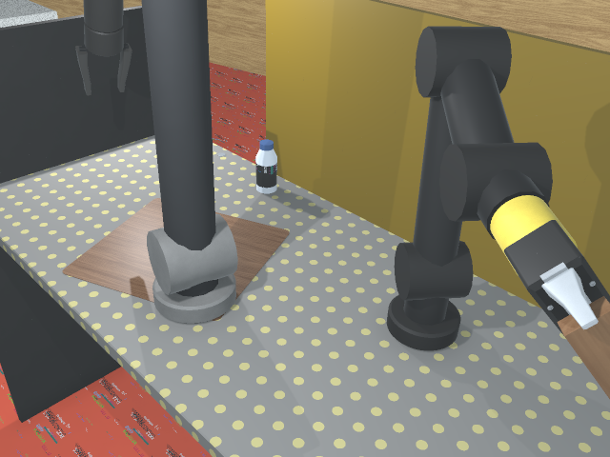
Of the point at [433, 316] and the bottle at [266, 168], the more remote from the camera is the bottle at [266, 168].
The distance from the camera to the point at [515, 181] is 0.6 m.
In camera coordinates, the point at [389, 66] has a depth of 1.5 m.
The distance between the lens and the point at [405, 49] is 1.4 m.
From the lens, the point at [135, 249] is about 1.1 m away.
